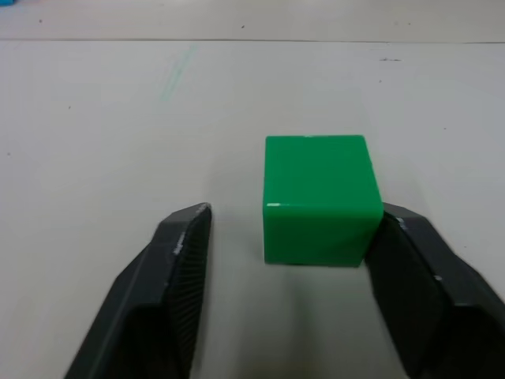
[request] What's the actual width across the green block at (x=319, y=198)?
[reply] approx. 3.0 cm
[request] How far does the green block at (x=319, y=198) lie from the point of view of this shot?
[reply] approx. 7.9 cm
